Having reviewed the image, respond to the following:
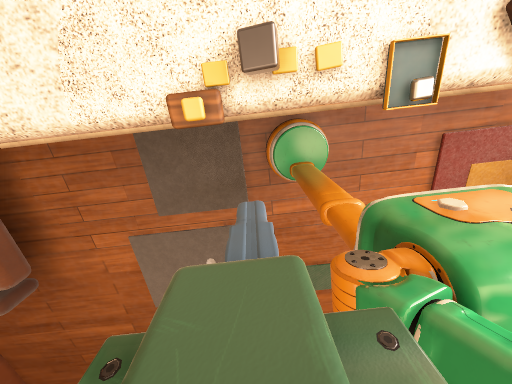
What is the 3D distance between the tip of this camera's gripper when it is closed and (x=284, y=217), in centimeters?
153.5

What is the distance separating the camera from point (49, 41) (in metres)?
0.449

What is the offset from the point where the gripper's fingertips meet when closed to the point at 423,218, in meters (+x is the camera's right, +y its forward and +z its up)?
(0.215, 0.090, -0.018)

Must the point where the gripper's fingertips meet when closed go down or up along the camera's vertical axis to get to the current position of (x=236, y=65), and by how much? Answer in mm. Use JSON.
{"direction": "up", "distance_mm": 309}

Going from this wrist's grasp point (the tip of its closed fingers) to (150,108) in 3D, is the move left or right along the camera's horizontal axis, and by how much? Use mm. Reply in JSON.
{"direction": "left", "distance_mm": 257}

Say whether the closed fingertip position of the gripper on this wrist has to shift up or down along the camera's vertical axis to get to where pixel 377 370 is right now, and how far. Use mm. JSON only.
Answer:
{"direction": "down", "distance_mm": 23}

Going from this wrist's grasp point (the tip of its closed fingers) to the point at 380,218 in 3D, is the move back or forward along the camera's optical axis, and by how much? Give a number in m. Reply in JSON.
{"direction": "forward", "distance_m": 0.132}

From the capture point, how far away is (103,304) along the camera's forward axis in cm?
195.7

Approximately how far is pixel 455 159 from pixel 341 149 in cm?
85.0

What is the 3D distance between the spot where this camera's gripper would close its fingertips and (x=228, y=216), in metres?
1.515

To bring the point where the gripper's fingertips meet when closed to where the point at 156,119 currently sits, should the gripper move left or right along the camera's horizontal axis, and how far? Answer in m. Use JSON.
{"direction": "left", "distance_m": 0.252}

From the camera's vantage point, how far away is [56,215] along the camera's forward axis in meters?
1.611

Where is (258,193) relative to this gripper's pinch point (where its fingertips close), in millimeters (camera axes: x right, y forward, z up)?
(23, 1423, 4)

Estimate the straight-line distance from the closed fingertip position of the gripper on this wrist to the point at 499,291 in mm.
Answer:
220

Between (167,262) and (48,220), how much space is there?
0.973 m

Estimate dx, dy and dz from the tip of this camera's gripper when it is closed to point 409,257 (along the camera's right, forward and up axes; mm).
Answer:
(168, 52, -55)

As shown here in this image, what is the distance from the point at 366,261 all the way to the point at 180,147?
1418mm

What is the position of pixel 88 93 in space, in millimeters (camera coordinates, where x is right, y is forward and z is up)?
(-399, 487, 235)

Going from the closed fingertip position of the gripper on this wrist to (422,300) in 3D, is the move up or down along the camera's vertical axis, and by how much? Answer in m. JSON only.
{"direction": "down", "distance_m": 0.075}

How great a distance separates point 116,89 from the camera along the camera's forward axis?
48.6cm
